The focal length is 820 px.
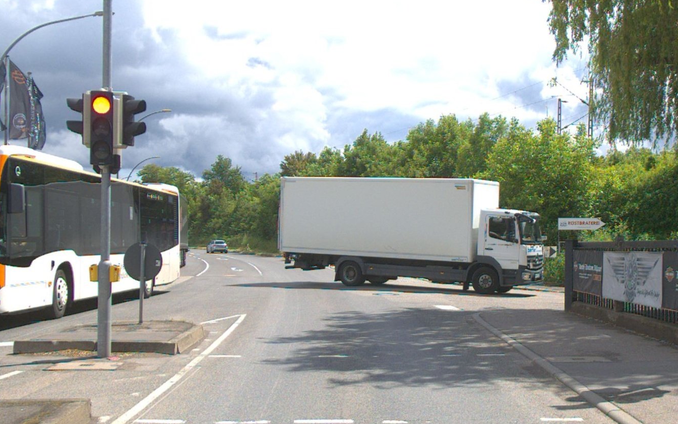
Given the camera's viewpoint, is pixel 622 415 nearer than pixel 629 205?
Yes

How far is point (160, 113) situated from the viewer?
5899 cm

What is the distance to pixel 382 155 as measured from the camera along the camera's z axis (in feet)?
187

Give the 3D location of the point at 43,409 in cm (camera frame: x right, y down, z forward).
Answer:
(-227, 145, 647)

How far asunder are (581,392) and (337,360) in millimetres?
3319

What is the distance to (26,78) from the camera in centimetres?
3335

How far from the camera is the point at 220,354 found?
1085 cm

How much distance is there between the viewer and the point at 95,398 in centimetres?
788

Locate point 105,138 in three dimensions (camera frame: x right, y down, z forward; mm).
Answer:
(-2808, -847, 10210)

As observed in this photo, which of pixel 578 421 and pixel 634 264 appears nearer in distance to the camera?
pixel 578 421

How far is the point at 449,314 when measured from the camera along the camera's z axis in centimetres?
1690

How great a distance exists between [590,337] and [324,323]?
16.6 ft

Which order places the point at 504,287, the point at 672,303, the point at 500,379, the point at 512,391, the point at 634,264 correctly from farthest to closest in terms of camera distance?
the point at 504,287, the point at 634,264, the point at 672,303, the point at 500,379, the point at 512,391

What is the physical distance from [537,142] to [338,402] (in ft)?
101

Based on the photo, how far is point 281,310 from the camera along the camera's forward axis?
17.9 m

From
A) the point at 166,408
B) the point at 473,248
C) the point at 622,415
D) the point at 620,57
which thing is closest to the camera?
the point at 622,415

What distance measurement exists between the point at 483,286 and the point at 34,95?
2177 centimetres

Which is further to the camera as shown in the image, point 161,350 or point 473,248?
point 473,248

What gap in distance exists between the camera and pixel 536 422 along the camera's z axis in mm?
6795

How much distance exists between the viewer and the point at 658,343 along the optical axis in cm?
1105

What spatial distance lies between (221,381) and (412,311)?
29.4ft

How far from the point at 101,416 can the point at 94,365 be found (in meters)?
2.75

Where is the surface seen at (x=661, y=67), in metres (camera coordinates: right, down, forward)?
(6.72, -2.88, 16.75)
